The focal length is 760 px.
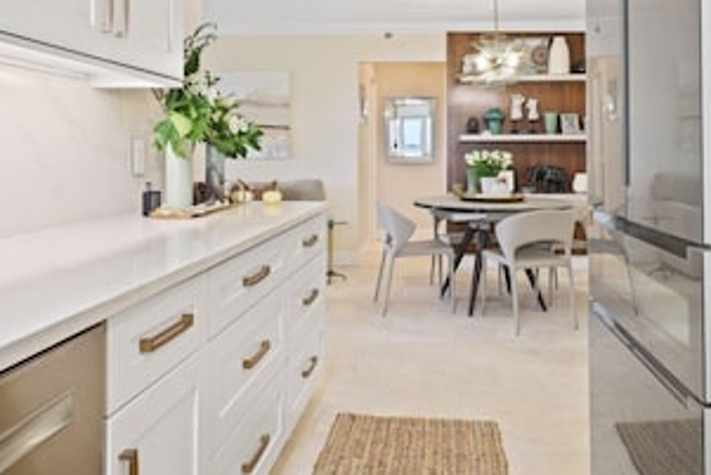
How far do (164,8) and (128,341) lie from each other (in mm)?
1352

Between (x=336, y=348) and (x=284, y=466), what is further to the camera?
(x=336, y=348)

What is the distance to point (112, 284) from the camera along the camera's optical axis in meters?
1.36

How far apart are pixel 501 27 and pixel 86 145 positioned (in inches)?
229

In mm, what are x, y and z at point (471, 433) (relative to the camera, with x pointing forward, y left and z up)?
(3111, -466, -764)

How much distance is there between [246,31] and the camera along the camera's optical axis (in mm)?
7702

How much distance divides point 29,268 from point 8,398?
58 cm

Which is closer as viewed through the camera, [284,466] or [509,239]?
[284,466]

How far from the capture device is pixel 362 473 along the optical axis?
2740 millimetres

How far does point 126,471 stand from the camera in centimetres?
139

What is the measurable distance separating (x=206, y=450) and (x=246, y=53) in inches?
268

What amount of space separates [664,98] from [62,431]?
4.00 feet

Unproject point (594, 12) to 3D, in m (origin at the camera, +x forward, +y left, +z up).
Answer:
(2.05, -0.68, 0.64)

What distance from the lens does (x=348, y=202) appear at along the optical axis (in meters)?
8.12

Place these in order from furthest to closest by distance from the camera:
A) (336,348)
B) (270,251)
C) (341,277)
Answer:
(341,277) → (336,348) → (270,251)

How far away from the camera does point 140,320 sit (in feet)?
4.66

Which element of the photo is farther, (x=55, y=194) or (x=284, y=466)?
(x=284, y=466)

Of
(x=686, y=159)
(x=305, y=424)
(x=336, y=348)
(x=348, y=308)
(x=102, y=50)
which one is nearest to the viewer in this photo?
(x=686, y=159)

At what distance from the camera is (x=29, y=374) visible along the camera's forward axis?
1.07 meters

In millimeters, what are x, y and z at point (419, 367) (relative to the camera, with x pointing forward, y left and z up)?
(4042, -339, -659)

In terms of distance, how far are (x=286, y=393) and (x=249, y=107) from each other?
5723mm

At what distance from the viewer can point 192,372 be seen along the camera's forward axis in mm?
1712

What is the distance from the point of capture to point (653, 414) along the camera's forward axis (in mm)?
1673
